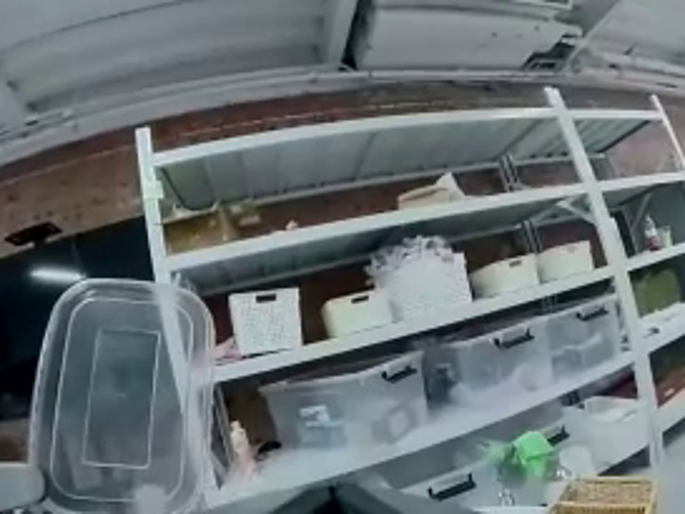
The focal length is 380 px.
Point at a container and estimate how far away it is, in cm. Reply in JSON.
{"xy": [362, 409], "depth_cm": 128.7}
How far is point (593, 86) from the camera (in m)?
2.546
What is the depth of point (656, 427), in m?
1.441
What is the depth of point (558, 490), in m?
1.105
